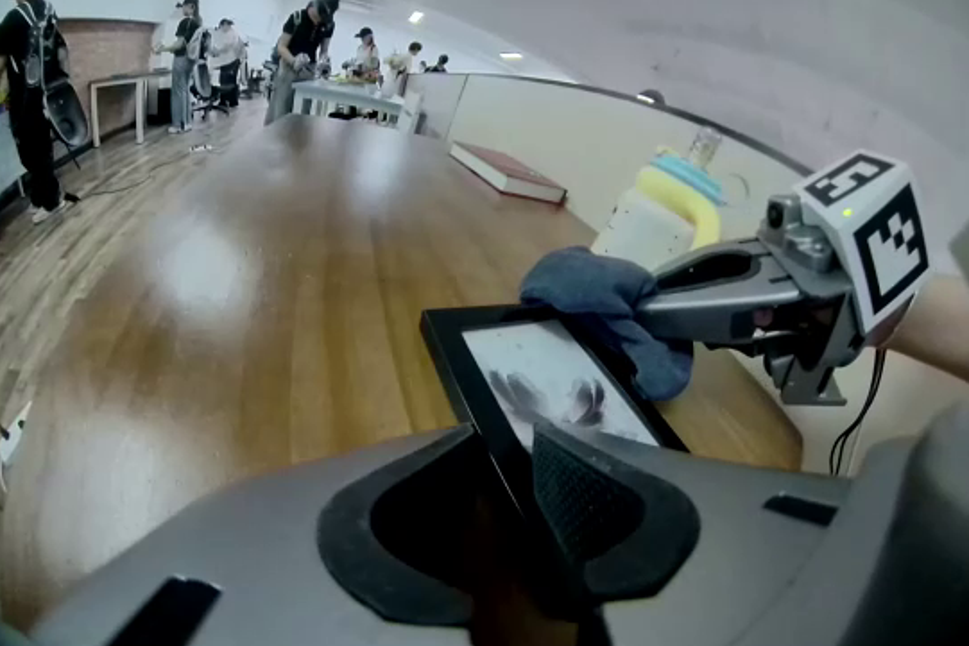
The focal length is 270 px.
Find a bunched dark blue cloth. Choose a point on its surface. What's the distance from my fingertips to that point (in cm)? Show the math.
Where the fingertips would meet: at (516, 419), depth: about 11.0 cm
Bunched dark blue cloth: at (611, 301), depth: about 14.9 cm
Ahead = object depth - fingertip depth = 14.9 - 11.0 = 3.9 cm
Right of the fingertips: about 5.8 cm
Down from the fingertips: about -5.0 cm
Straight-line distance = sqrt(ahead^2 + right^2 + down^2) = sqrt(3.9^2 + 5.8^2 + (-5.0)^2) = 8.6 cm
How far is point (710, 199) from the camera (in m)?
0.233
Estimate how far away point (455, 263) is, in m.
0.223
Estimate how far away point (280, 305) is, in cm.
12.5
